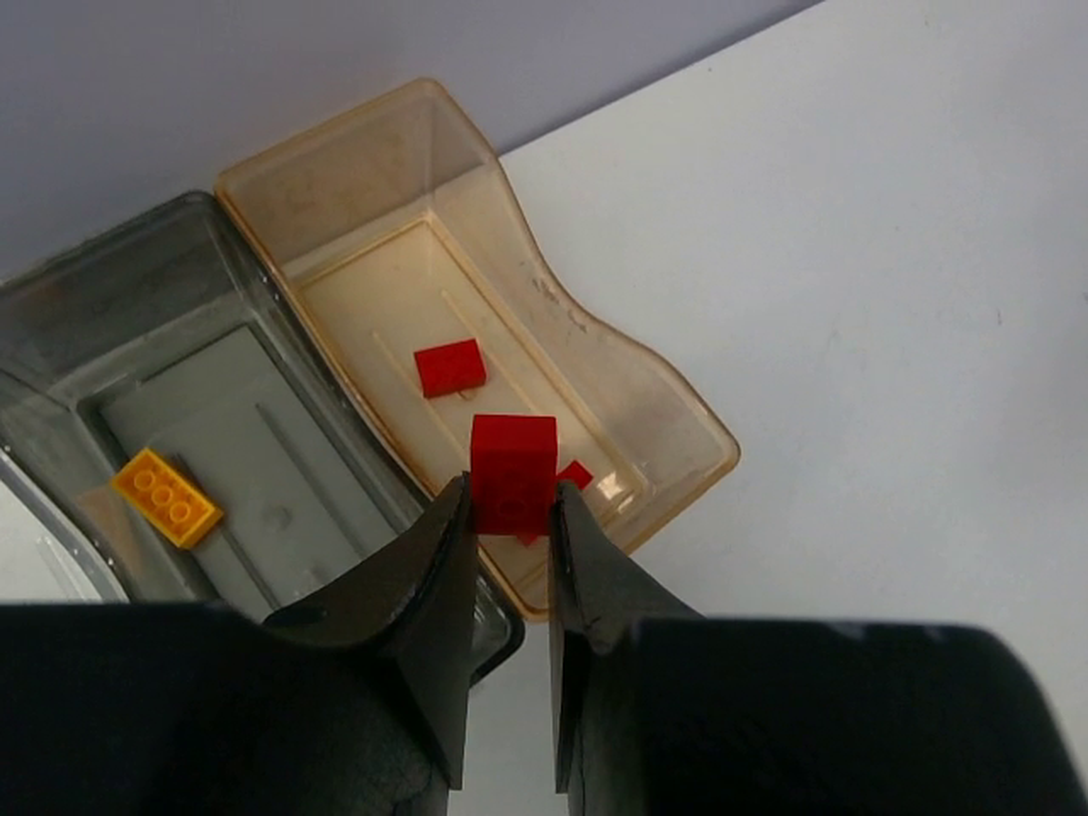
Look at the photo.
Query: Suppose the image is rotated 180 degrees. Which of the red lego at (451, 369) or the orange-yellow brick at (182, 514) would end up nearer the top edge?
Result: The orange-yellow brick
Query: If this photo were mirrored by mistake, on which side of the orange-yellow brick at (182, 514) would the red lego at (451, 369) appear, left or right?
Result: Left
Query: Which side of the red lego at (451, 369), right or left in the camera view, faces away from the orange-yellow brick at (182, 514)?
Result: Right
